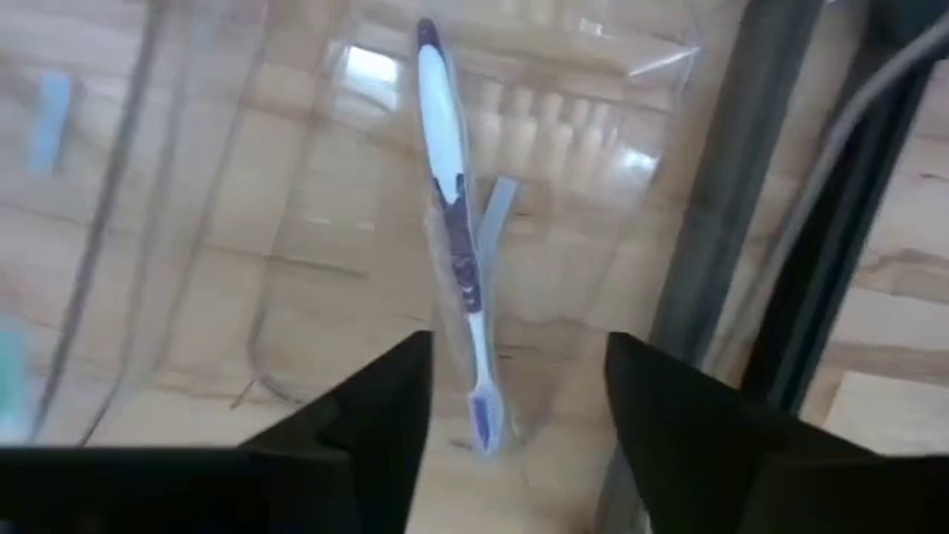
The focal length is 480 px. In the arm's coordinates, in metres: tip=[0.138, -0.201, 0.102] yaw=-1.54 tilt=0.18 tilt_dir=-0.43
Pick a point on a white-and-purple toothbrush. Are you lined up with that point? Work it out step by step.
White-and-purple toothbrush: at (451, 223)
Where the gripper would land: (480, 263)
Offset right in the image ≈ -0.013 m
Offset up in the image ≈ 0.018 m
Image right, in the arm's axes = (cos(yaw), sin(yaw)) = (cos(-1.54), sin(-1.54)) = (0.031, -1.000)
Image up, in the arm's axes = (-sin(yaw), cos(yaw)) = (1.000, 0.031)
Move = offset right × image right + offset up × image up = -0.013 × (0.031, -1.000) + 0.018 × (1.000, 0.031) = (0.018, 0.014) m
Target = tip + move = (0.138, -0.201) + (0.018, 0.014) = (0.156, -0.187) m
Length of the move = √(0.018² + 0.014²) = 0.023 m
Lined up (within 0.02 m)? 0.023 ≥ 0.02, so no
